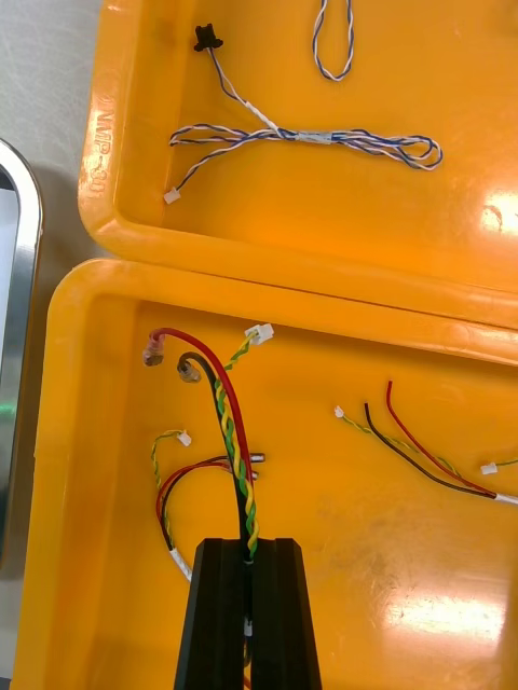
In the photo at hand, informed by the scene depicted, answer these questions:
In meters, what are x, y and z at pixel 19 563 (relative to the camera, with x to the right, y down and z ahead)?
(-0.148, 0.141, 0.272)

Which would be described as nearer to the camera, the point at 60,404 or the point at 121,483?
the point at 60,404

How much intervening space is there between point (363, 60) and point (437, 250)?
0.107m

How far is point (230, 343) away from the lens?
0.801 feet

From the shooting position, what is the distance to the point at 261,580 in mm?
91

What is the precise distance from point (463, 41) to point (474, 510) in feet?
0.855

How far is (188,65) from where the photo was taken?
0.221m

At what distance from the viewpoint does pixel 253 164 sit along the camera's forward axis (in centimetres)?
22.9

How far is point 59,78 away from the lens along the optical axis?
228 mm

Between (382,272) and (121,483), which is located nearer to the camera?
(382,272)

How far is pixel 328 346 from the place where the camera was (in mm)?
243

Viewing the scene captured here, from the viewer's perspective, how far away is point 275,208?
0.761 feet

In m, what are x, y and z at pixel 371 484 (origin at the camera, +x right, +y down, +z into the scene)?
(0.073, 0.084, 0.254)

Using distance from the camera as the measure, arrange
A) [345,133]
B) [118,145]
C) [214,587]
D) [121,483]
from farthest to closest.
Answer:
1. [121,483]
2. [345,133]
3. [118,145]
4. [214,587]

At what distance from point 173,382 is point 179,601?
144mm

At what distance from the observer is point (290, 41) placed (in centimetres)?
21.9

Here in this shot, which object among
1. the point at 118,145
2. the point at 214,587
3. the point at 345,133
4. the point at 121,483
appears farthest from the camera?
the point at 121,483

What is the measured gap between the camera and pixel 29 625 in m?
0.202

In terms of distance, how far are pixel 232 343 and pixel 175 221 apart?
75 mm

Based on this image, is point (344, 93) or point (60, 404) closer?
point (60, 404)

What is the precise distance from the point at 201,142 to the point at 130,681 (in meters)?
0.343

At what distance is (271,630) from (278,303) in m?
0.120

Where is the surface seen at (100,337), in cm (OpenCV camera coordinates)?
(-6.9, -0.3, 19.7)
